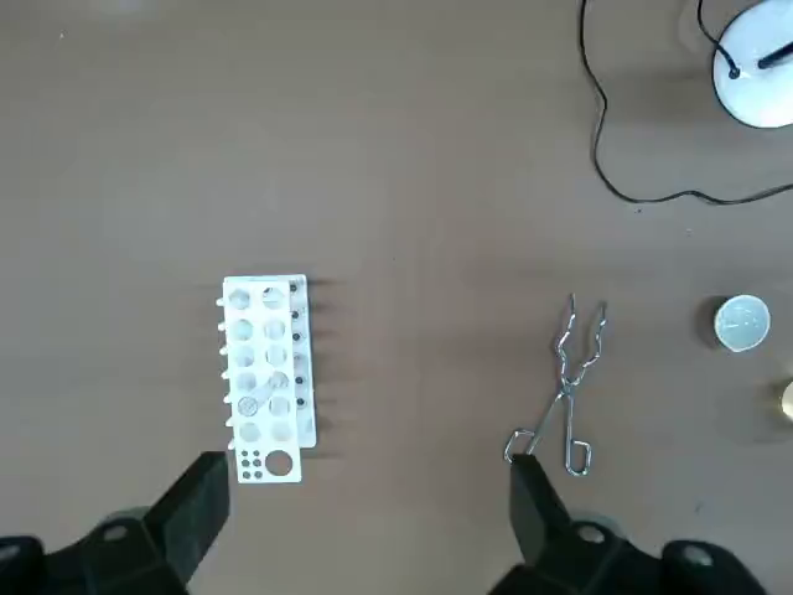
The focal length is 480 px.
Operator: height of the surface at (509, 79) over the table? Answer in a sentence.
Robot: Its height is 0 millimeters.
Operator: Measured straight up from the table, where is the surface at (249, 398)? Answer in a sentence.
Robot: It's 96 millimeters up.
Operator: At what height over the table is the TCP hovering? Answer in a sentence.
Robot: I'd estimate 441 millimeters.
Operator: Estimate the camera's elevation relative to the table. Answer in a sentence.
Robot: The camera is at 589 millimeters.
